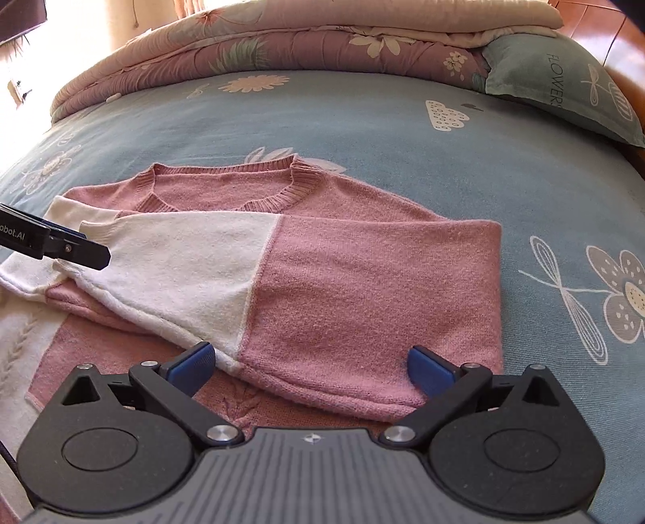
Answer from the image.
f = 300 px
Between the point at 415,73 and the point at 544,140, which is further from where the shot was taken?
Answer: point at 415,73
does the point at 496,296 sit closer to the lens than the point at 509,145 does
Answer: Yes.
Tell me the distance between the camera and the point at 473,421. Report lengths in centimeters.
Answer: 5.5
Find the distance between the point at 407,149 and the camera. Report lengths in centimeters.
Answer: 30.2
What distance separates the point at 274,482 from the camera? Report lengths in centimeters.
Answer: 4.3
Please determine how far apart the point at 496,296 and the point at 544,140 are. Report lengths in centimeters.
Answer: 40.4
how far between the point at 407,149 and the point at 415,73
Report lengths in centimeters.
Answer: 40.3
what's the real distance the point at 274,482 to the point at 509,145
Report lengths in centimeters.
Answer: 45.0
